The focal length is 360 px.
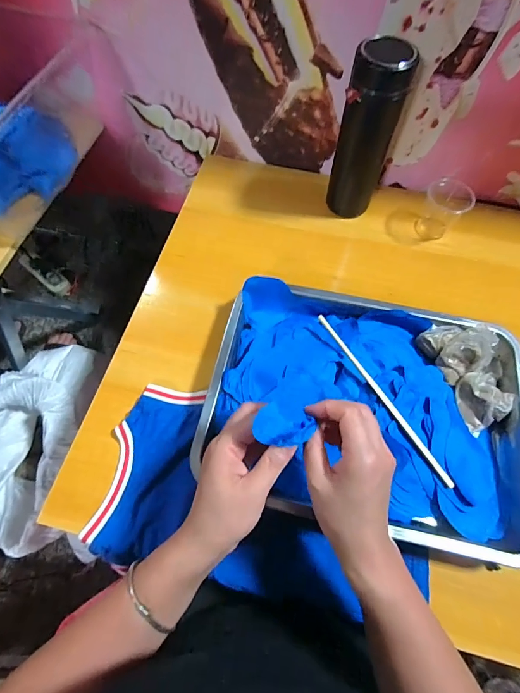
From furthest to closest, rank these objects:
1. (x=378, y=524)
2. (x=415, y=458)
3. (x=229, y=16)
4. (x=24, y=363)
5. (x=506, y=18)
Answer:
(x=24, y=363) > (x=229, y=16) > (x=506, y=18) > (x=415, y=458) > (x=378, y=524)

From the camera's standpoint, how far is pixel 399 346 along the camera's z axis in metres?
0.456

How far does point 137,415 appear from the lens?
1.400 ft

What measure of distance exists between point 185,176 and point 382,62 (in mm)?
429

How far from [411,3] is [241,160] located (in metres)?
0.324

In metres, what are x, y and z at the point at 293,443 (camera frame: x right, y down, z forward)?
(0.027, 0.078, 0.287)

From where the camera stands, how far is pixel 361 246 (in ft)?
1.874

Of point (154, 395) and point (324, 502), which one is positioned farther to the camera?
point (154, 395)

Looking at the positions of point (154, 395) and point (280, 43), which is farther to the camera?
point (280, 43)

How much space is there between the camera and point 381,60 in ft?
1.382

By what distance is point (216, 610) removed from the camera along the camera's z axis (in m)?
0.350

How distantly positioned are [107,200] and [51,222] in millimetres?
203

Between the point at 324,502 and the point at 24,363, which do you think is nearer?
the point at 324,502

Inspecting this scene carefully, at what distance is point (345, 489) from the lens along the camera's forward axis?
0.881 feet

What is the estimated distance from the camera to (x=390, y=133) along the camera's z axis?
0.486 meters

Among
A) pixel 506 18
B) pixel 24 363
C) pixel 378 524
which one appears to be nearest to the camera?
pixel 378 524

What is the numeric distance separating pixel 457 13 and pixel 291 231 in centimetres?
32.3

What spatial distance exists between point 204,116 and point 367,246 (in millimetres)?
359

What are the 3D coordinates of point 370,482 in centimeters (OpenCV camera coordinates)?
(8.0, 9.9, 26.0)

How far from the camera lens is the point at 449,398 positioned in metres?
0.435

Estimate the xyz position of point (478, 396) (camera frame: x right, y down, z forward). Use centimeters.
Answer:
(26.3, 6.0, 43.0)

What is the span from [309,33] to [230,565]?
666 millimetres

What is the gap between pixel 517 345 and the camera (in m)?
0.443
